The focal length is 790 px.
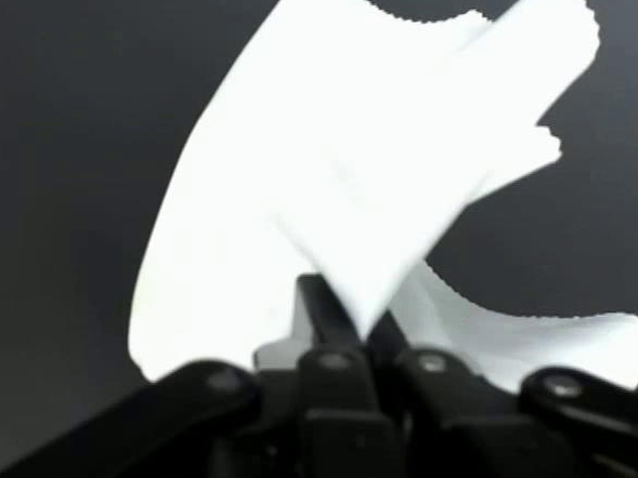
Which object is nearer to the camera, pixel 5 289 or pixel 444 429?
pixel 444 429

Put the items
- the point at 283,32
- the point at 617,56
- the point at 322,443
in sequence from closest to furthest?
the point at 322,443
the point at 283,32
the point at 617,56

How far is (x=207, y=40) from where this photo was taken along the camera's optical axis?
0.43 m

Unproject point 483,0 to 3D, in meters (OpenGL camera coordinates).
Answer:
(0.081, 0.121, -0.422)

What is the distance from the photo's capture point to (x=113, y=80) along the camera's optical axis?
43.6 centimetres

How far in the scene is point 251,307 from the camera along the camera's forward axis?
0.21 metres

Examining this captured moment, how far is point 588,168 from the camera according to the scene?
0.44 metres

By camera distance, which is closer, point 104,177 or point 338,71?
point 338,71

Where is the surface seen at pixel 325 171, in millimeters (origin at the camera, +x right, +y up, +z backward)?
(1, 16, -192)

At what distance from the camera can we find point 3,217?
45.8 centimetres

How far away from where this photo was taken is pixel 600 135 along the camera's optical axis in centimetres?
43.9

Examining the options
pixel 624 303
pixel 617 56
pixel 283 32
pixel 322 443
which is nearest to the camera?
pixel 322 443

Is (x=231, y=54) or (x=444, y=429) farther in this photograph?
(x=231, y=54)

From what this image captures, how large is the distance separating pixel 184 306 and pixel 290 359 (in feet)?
0.22

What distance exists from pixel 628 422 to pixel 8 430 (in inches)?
18.24

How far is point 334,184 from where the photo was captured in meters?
0.19

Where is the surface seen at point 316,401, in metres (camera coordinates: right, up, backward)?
(-0.001, -0.024, -0.116)

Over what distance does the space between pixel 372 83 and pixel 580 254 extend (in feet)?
0.98

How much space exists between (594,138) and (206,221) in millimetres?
297

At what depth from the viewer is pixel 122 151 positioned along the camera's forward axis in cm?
44.7

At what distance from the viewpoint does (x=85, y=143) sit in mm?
445

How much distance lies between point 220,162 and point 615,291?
0.33 m

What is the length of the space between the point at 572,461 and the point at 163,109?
0.37 m
